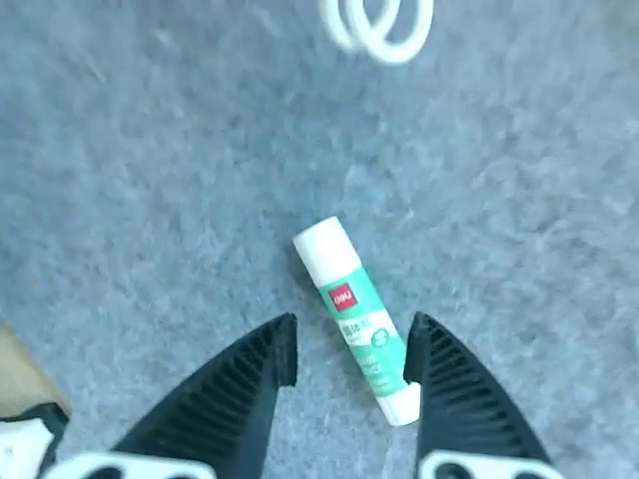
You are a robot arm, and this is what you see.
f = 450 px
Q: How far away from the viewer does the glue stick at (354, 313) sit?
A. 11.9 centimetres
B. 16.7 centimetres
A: B.
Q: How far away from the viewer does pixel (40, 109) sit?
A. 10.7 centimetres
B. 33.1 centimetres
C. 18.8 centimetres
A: C.
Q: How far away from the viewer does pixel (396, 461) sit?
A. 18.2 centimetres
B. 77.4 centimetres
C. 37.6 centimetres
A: A.
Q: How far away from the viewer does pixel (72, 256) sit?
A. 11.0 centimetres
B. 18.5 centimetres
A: B.
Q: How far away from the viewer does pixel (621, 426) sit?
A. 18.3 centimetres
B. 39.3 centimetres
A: A.
